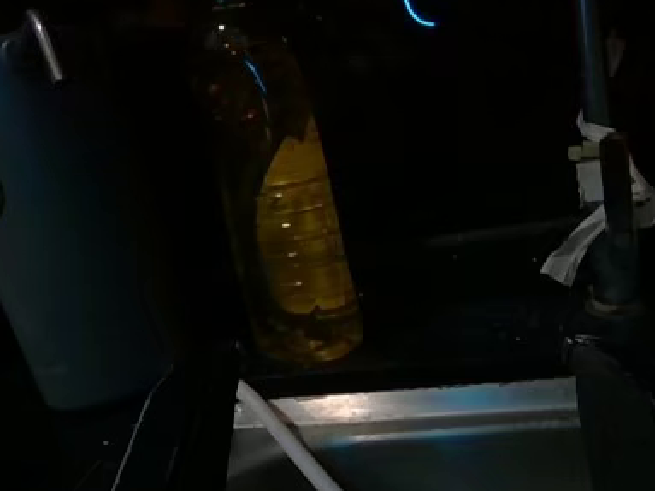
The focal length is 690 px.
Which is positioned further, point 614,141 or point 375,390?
point 375,390

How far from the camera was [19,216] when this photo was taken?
1.415 ft

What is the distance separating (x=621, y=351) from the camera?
94mm

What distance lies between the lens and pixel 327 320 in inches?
18.37

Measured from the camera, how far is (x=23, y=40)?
39.8cm

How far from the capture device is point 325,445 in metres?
0.422

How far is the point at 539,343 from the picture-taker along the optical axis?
16.56 inches

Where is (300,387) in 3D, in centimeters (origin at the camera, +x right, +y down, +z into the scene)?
(-1.8, 9.4, 45.5)

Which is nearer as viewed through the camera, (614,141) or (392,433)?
(614,141)

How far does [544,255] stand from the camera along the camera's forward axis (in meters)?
0.470

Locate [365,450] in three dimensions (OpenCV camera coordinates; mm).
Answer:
(23, 124, 414)

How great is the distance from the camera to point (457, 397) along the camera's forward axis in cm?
40.9

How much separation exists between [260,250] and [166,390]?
0.388 metres

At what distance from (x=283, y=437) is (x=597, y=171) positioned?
9.57 inches

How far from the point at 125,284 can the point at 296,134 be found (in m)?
0.150

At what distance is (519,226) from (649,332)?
4.58 inches

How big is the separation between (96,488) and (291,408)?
0.379 m

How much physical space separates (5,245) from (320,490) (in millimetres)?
247

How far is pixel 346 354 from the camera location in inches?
18.40

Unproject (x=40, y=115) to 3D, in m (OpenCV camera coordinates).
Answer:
(-0.173, -0.078, 0.421)

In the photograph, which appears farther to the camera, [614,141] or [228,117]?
[228,117]
